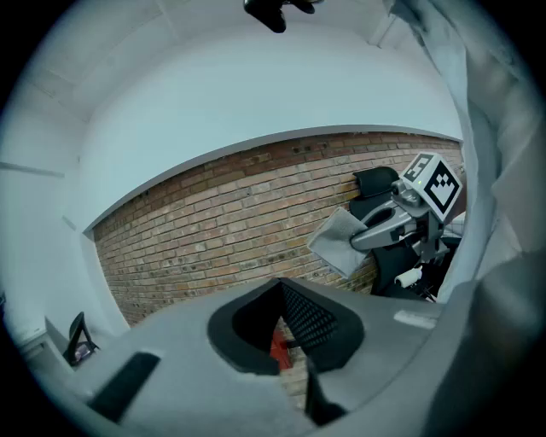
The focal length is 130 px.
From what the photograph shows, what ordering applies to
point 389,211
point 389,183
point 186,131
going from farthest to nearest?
1. point 389,183
2. point 186,131
3. point 389,211

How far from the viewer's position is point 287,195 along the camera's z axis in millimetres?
723

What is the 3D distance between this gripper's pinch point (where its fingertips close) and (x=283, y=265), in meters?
0.664

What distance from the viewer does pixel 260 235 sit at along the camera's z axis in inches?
28.53

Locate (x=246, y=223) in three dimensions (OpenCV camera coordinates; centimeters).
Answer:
(-16.5, 3.6, 72.1)

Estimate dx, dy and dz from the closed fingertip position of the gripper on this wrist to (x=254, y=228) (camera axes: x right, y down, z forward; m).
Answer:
(-0.124, 0.012, 0.613)

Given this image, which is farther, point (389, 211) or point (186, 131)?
point (186, 131)

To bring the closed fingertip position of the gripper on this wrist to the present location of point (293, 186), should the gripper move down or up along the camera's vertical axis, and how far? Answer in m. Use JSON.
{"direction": "up", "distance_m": 0.228}

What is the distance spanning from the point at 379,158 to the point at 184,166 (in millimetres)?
1269

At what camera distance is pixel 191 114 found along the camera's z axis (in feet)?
1.798

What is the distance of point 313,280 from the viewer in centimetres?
73.9

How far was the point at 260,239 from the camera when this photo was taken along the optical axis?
2.378ft

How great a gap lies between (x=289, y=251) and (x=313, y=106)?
2.752 ft

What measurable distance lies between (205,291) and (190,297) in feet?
0.484

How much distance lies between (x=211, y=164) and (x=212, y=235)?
43.6 centimetres

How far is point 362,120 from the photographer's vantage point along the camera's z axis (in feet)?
1.905

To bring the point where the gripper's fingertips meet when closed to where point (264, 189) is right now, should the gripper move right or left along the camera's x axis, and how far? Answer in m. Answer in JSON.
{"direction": "left", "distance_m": 0.066}

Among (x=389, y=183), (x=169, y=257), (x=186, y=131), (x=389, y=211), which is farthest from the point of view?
(x=169, y=257)

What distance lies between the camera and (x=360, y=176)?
1.954 feet

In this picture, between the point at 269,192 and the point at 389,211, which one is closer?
the point at 389,211

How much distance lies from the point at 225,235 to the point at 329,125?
0.849 m

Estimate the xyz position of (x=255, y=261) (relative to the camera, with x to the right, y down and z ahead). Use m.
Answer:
(-0.115, 0.263, 0.727)

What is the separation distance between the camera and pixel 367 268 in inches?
29.41

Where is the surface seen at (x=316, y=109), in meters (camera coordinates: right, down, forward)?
(0.229, -0.589, 0.568)

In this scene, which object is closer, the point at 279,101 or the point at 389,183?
the point at 279,101

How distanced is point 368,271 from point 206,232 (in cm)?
110.7

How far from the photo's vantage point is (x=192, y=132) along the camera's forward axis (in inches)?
21.82
